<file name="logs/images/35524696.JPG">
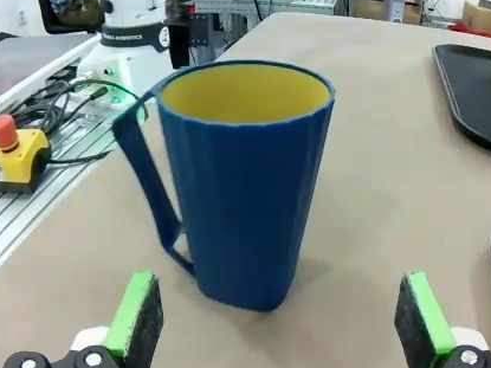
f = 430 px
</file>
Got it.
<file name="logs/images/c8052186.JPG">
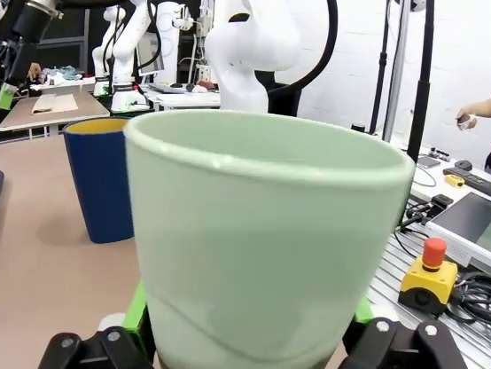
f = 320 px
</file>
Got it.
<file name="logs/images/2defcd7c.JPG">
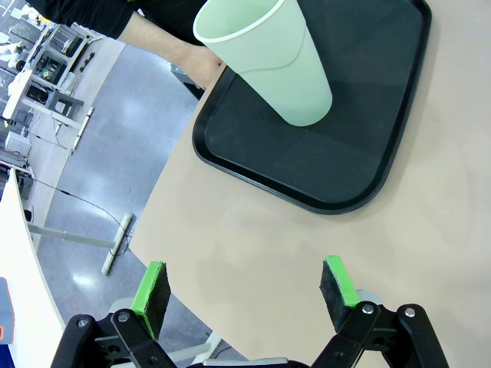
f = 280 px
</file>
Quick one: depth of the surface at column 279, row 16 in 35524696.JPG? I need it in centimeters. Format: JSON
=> {"result_cm": 78.7}
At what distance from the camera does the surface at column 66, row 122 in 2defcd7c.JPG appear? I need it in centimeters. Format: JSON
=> {"result_cm": 251.3}
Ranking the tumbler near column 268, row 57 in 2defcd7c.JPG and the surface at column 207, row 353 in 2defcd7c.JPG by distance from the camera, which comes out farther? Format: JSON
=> {"result": "surface at column 207, row 353 in 2defcd7c.JPG"}
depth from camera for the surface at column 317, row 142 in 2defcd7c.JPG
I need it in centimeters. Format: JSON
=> {"result_cm": 29.4}
